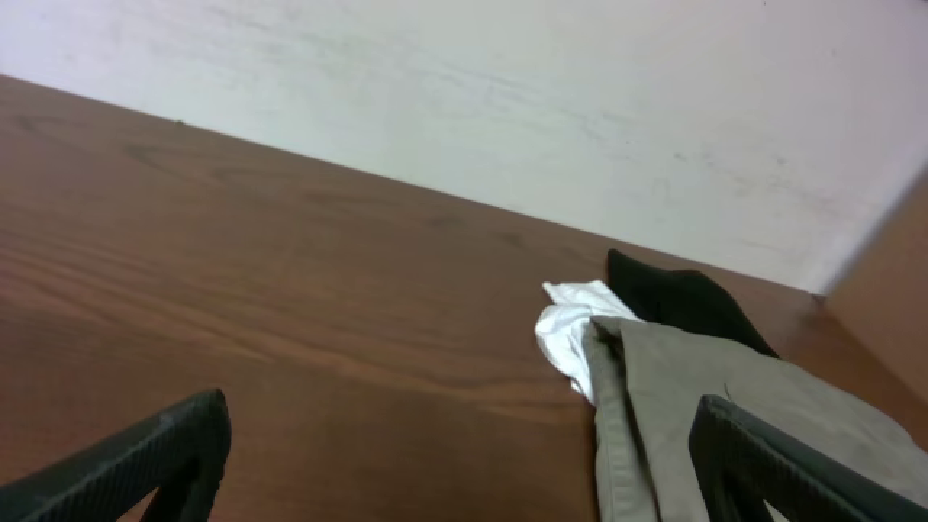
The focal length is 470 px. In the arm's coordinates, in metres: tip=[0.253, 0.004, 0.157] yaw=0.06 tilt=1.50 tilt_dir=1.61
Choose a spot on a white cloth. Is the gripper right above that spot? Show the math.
White cloth: pixel (585, 299)
Where the gripper would land: below the image
Gap right in the image ~ 0.161 m
Gap up in the image ~ 0.323 m
Image right, in the arm's axes = (cos(yaw), sin(yaw)) = (cos(0.06), sin(0.06)) = (0.998, 0.060)
Image up, in the arm's axes = (-sin(yaw), cos(yaw)) = (-0.060, 0.998)
Move = gap right * image right + gap up * image up = 0.161 * (0.998, 0.060) + 0.323 * (-0.060, 0.998) = (0.141, 0.332) m
Goal = tip + move = (0.253, 0.004) + (0.141, 0.332) = (0.394, 0.336) m
Length of the move = sqrt(0.141**2 + 0.332**2) = 0.361 m
Lined up (within 0.02 m)? 0.361 >= 0.02, so no
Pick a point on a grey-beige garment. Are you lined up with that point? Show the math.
Grey-beige garment: pixel (685, 367)
Where the gripper would land: below the image
Gap right in the image ~ 0.186 m
Gap up in the image ~ 0.186 m
Image right, in the arm's axes = (cos(yaw), sin(yaw)) = (cos(0.06), sin(0.06)) = (0.998, 0.060)
Image up, in the arm's axes = (-sin(yaw), cos(yaw)) = (-0.060, 0.998)
Move = gap right * image right + gap up * image up = 0.186 * (0.998, 0.060) + 0.186 * (-0.060, 0.998) = (0.174, 0.197) m
Goal = tip + move = (0.253, 0.004) + (0.174, 0.197) = (0.427, 0.201) m
Length of the move = sqrt(0.174**2 + 0.197**2) = 0.263 m
Lined up (within 0.02 m)? 0.263 >= 0.02, so no
